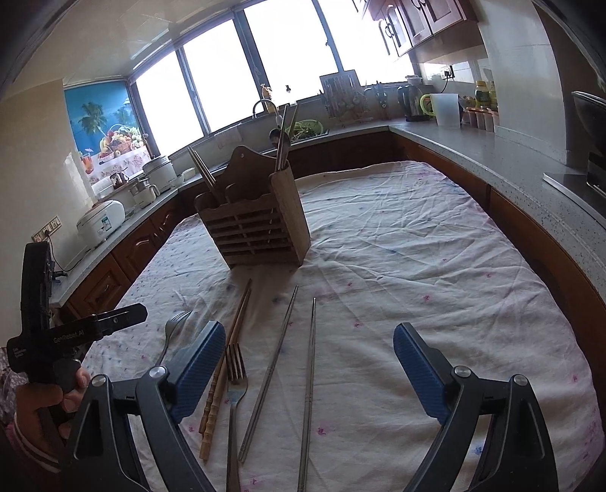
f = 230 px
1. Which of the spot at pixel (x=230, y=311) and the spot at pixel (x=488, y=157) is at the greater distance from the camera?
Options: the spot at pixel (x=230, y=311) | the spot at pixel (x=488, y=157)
the spot at pixel (x=488, y=157)
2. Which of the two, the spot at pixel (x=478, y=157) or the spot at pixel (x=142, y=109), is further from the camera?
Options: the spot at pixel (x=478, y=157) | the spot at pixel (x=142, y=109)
the spot at pixel (x=142, y=109)
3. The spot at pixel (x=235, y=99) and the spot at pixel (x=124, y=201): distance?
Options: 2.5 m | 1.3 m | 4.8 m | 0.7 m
1.3 m
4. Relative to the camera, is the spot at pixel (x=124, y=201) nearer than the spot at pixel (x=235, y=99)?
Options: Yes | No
Yes
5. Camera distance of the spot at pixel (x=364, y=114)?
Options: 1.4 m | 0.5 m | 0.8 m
1.4 m
